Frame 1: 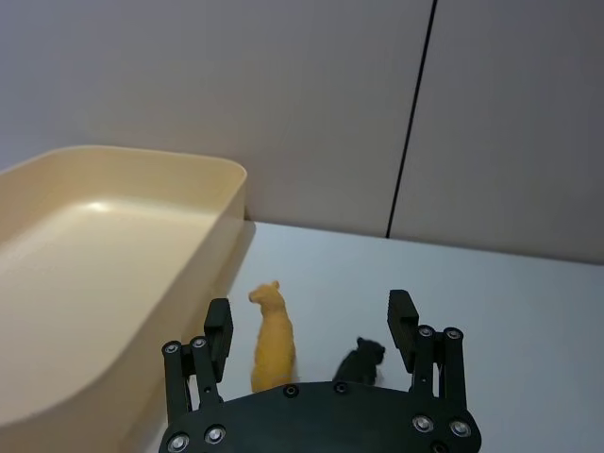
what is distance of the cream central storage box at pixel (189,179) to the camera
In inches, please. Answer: approximately 18 inches
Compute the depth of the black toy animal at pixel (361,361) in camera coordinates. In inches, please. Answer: approximately 12 inches
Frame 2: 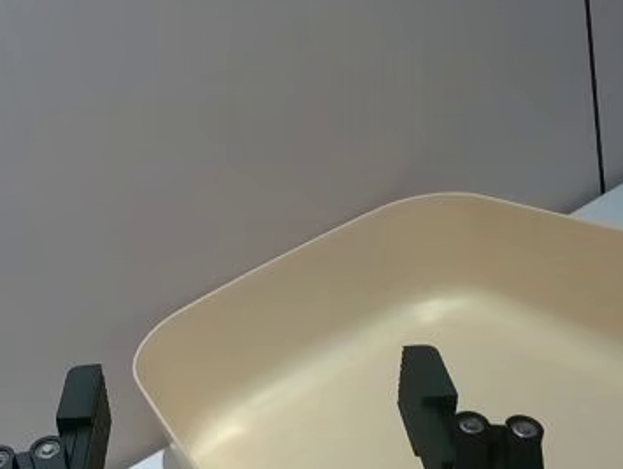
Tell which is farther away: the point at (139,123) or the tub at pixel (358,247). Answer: the tub at pixel (358,247)
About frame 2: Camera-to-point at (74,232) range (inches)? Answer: approximately 14 inches
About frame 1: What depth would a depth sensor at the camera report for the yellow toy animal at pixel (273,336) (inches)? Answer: approximately 10 inches
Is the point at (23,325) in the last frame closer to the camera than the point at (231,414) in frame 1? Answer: nope
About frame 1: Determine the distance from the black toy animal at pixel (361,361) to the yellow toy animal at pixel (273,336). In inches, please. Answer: approximately 4 inches
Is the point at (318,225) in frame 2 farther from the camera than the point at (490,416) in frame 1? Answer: yep
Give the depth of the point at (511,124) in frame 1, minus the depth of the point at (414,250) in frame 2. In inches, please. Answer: -4 inches
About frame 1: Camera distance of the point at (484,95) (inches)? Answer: approximately 14 inches
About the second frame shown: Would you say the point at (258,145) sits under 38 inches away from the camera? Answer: yep
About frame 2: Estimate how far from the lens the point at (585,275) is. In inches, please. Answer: approximately 16 inches
